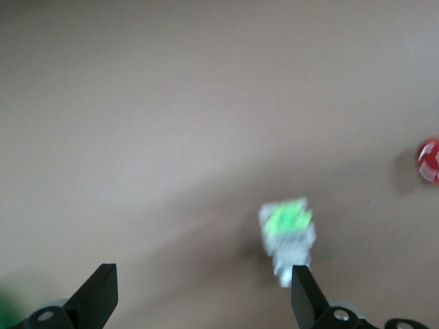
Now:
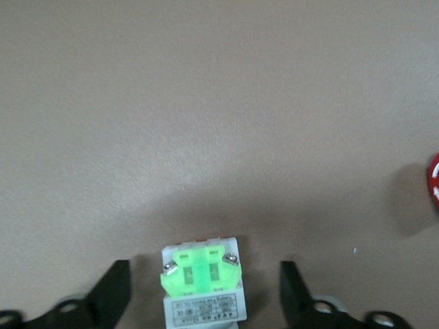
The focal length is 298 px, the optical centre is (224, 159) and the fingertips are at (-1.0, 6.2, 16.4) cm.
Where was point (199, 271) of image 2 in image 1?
[285, 219]
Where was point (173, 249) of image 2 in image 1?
[266, 208]
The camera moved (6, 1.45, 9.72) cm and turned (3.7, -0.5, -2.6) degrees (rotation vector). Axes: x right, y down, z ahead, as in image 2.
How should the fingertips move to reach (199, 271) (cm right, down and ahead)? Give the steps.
In image 1: (285, 219)
Lens distortion: small
With the camera's turn undone = (285, 219) rotated by (-3.7, 0.5, 2.6) degrees = (285, 242)
Parallax in x = 285 − 199 = 86 px
Pixels from centre = 285 − 224 = 61 px
Depth = (focal length × move right − pixels from centre × move ahead) / parallax = (298 × 6 − 61 × 9.72) / 86 = (1788 − 592.92) / 86 = 1195.08 / 86 = 13.9 cm
Right of the camera = (x − centre x) × depth / focal length = (199 − 224) × 13.9 / 298 = -1.2 cm
Down from the camera = (y − centre y) × depth / focal length = (271 − 159) × 13.9 / 298 = 5.2 cm
From the fingertips = (right, down, depth) − fingertips = (-1.2, 5.2, 13.9) − (-1.0, 6.2, 16.4) = (-0.2, -1.0, -2.5) cm
Between the fingers? maybe
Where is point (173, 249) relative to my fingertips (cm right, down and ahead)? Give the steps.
In image 1: (266, 208)
Lens distortion: small
With the camera's turn undone = (266, 208) rotated by (-3.7, 0.5, 2.6) degrees = (266, 230)
Parallax in x = 266 − 173 = 93 px
Pixels from centre = 266 − 224 = 42 px
Depth = (focal length × move right − pixels from centre × move ahead) / parallax = (298 × 6 − 42 × 9.72) / 93 = (1788 − 408.24) / 93 = 1379.76 / 93 = 14.8 cm
Right of the camera = (x − centre x) × depth / focal length = (173 − 224) × 14.8 / 298 = -2.5 cm
Down from the camera = (y − centre y) × depth / focal length = (249 − 159) × 14.8 / 298 = 4.5 cm
From the fingertips = (right, down, depth) − fingertips = (-2.5, 4.5, 14.8) − (-1.0, 6.2, 16.4) = (-1.5, -1.7, -1.6) cm
Between the fingers? no
